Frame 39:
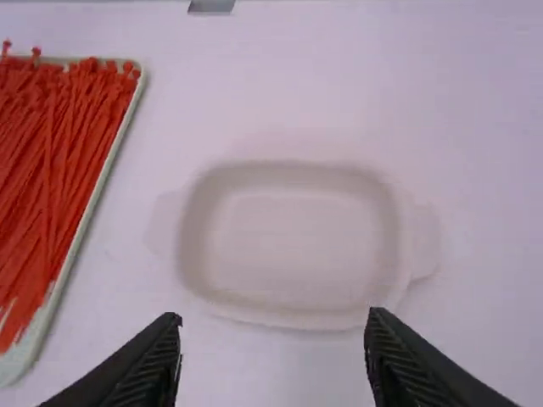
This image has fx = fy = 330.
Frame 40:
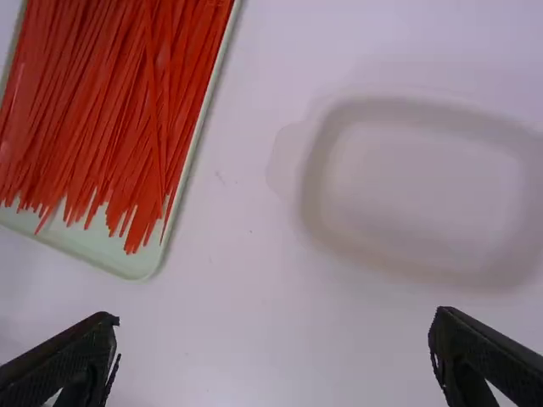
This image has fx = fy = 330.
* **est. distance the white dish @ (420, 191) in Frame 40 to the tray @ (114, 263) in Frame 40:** 30.9 cm
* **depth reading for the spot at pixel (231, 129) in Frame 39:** 37.0 cm
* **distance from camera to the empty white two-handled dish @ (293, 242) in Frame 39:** 30.6 cm
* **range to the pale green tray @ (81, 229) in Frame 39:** 33.0 cm
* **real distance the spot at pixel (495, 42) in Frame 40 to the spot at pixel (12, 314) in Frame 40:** 56.0 cm
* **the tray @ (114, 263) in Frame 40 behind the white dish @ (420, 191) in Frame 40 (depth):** 7.1 cm
